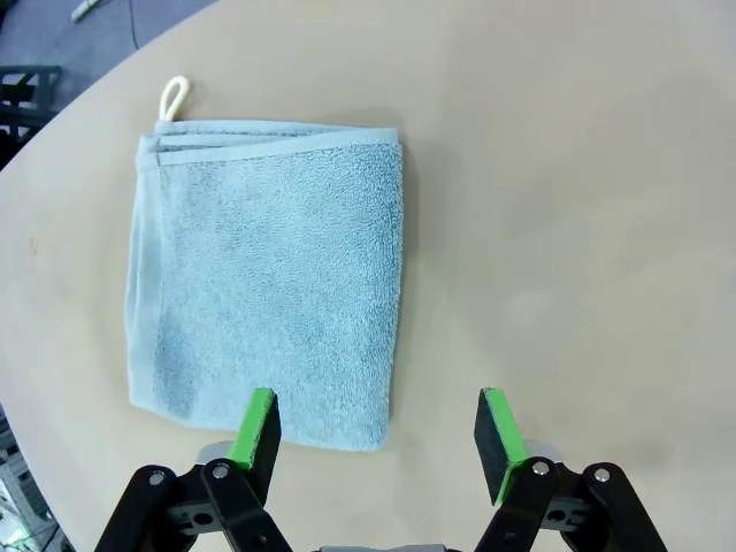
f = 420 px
From the camera's point of view, is the surface at (721, 309) more than 0.32 meters away? (yes/no)
Answer:
No
How far back from the lens is the folded blue towel at (270, 288), in meters? Roughly is fine.
Answer:
Somewhere near 0.24 meters.
what depth is the surface at (153, 446) at
Use meters. Roughly is fine.
Answer:
Looks like 0.31 meters.
